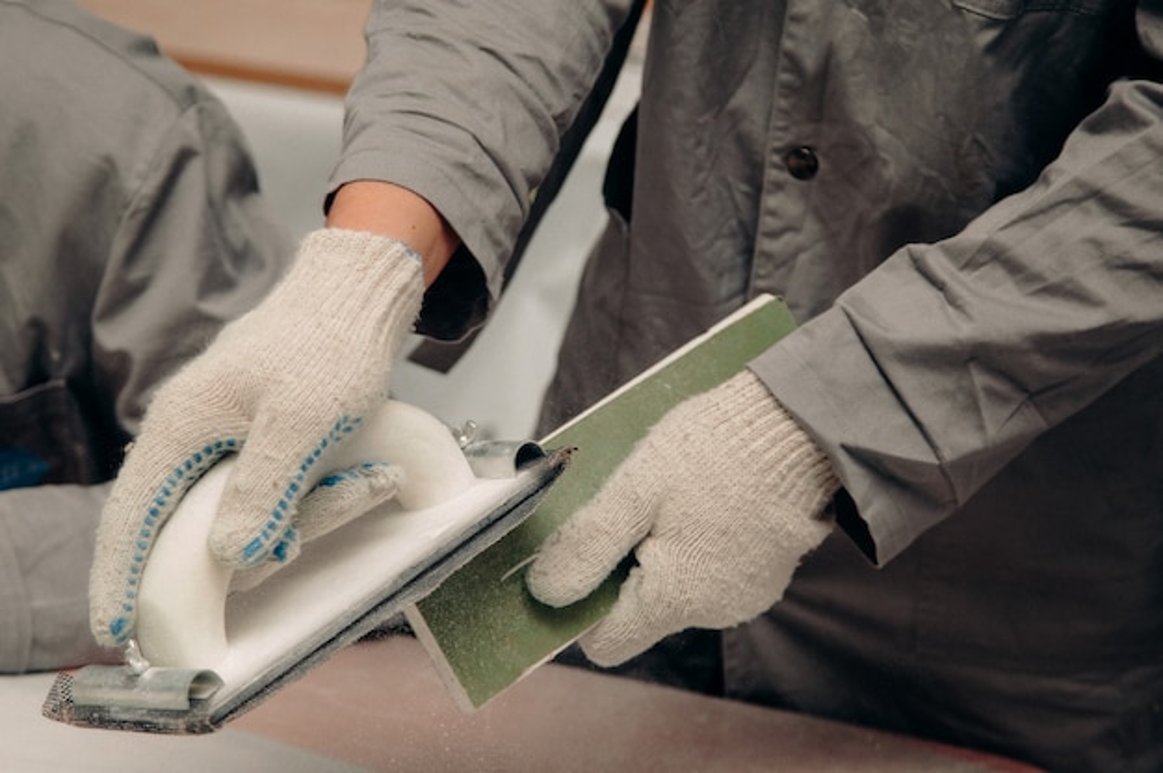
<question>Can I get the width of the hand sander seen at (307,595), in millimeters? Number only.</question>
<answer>79</answer>
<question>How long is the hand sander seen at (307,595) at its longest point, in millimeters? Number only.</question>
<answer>215</answer>
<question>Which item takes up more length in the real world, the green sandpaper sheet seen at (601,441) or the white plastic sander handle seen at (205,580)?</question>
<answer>green sandpaper sheet</answer>
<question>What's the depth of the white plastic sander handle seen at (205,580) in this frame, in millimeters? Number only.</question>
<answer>798</answer>
